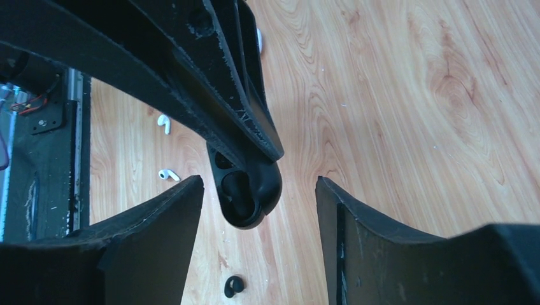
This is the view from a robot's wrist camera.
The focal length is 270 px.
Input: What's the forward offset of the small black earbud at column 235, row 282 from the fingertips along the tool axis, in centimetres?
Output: 0.9 cm
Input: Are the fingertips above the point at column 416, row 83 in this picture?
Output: no
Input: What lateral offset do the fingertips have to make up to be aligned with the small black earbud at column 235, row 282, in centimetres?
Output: 3.4 cm to the left
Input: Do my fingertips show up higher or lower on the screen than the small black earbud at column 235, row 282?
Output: higher
